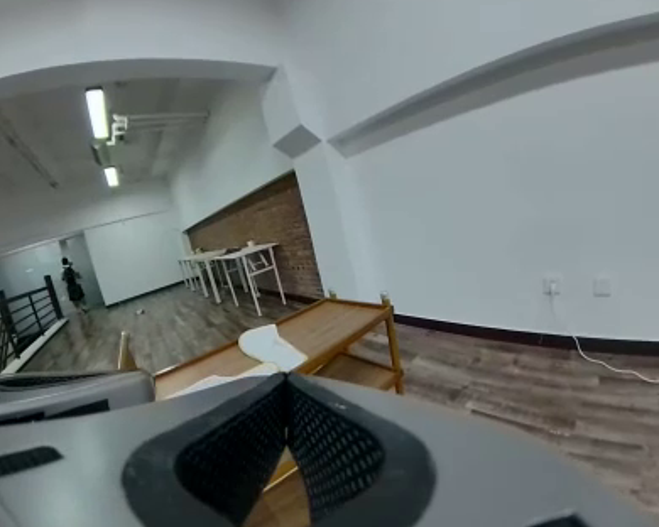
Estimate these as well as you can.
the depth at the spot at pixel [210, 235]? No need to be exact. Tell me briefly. Estimated at 4.6m.
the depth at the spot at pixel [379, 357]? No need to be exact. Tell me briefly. Estimated at 1.6m.
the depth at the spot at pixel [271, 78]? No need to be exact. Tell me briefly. Estimated at 1.7m.
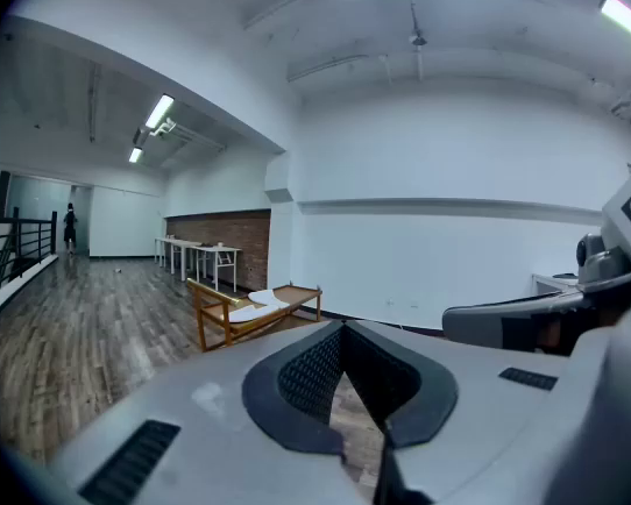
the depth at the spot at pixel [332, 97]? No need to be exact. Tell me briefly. Estimated at 1.9m.
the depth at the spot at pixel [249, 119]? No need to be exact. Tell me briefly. Estimated at 1.5m.
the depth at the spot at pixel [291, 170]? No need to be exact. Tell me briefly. Estimated at 2.1m.
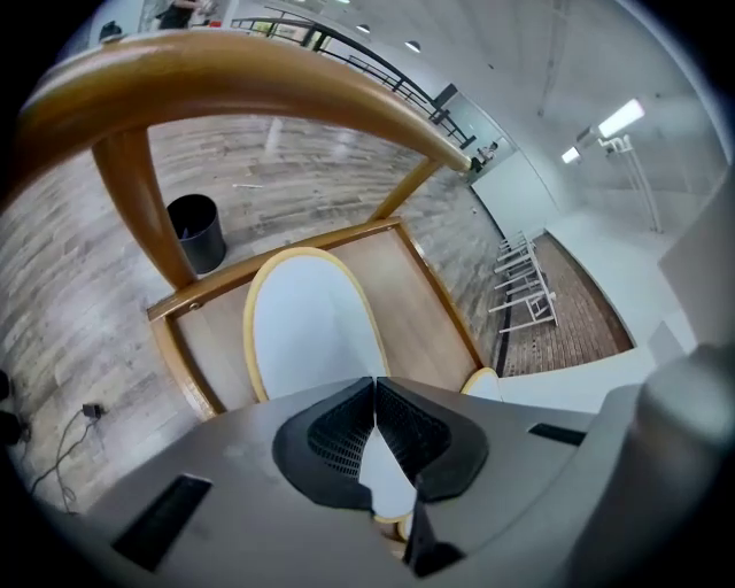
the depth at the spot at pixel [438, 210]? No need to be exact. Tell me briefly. Estimated at 2.2m.
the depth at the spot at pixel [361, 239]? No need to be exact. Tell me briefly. Estimated at 0.2m.
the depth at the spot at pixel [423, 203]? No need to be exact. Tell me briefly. Estimated at 2.0m.
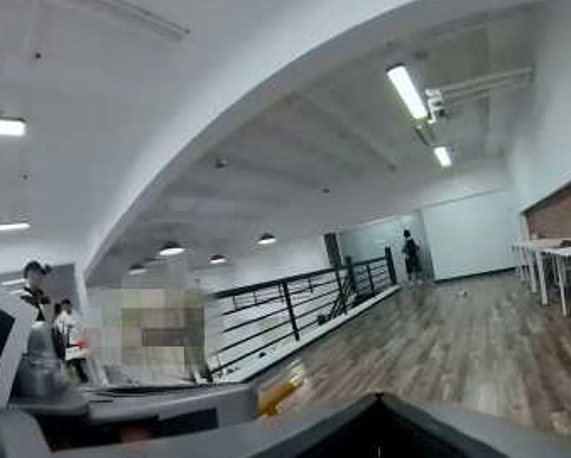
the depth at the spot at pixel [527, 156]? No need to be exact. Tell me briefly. Estimated at 2.8m.
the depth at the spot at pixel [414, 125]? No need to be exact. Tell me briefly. Estimated at 3.5m.
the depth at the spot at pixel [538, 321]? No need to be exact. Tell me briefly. Estimated at 1.6m.
